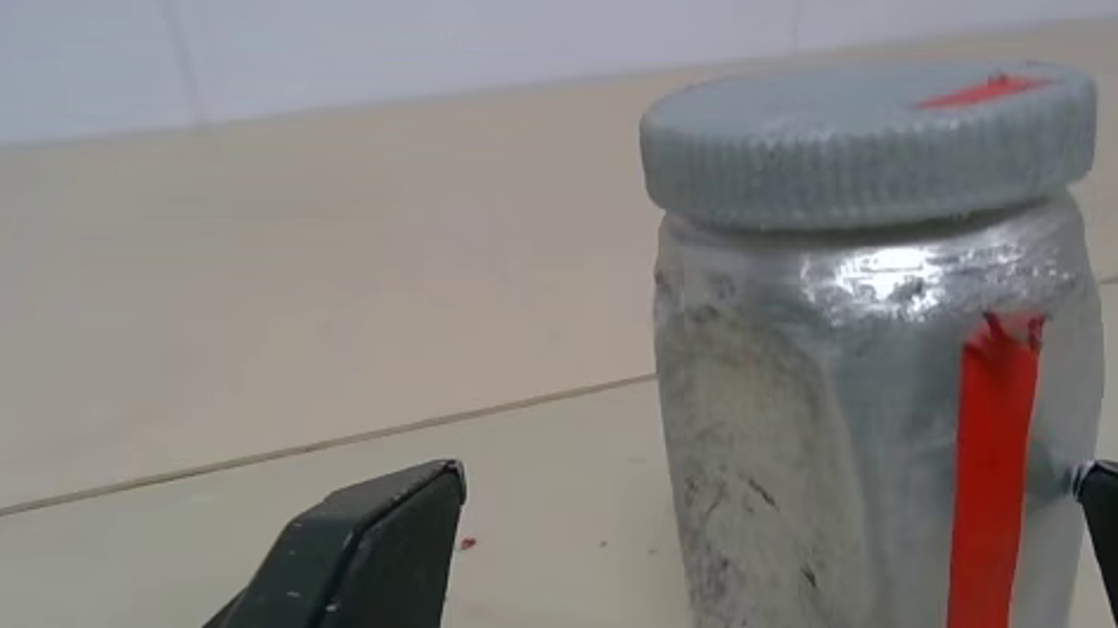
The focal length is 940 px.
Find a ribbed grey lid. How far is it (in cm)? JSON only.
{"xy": [861, 145], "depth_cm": 8.1}
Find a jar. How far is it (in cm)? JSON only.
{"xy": [877, 299], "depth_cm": 8.5}
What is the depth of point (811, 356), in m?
0.09
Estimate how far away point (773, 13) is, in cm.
68.9
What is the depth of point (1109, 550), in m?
0.09
